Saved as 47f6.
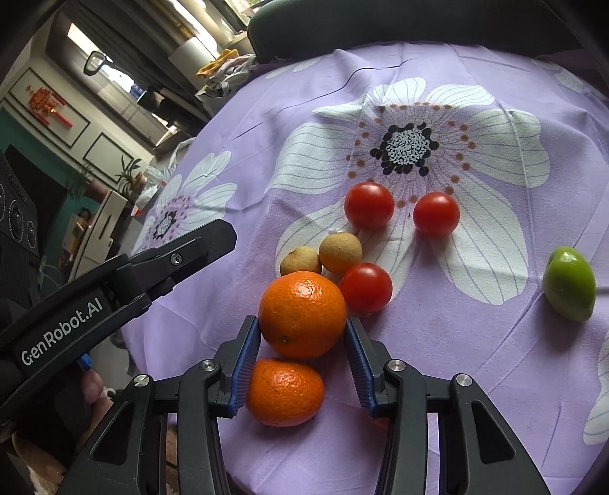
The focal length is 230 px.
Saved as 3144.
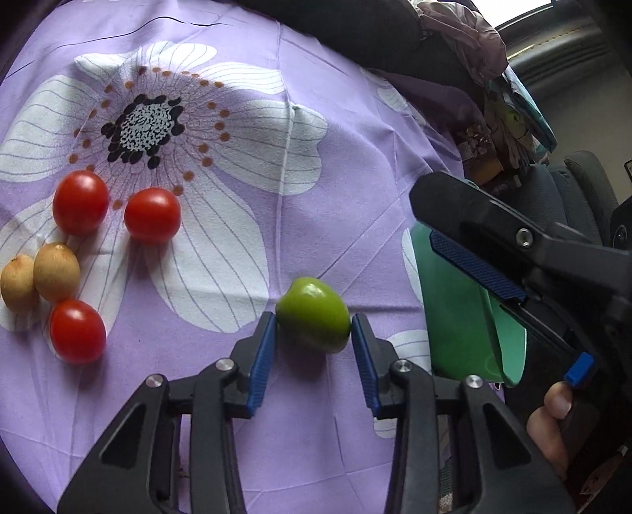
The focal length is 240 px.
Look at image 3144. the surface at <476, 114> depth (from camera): 0.439 meters
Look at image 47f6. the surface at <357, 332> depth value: 0.099 meters
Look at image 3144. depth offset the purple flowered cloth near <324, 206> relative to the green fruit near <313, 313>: 0.048 meters
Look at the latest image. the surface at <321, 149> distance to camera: 0.160 meters
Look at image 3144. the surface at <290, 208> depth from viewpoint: 0.147 meters
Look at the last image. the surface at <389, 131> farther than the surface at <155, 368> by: 0.172 meters
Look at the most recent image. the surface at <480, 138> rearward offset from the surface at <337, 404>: 0.320 meters
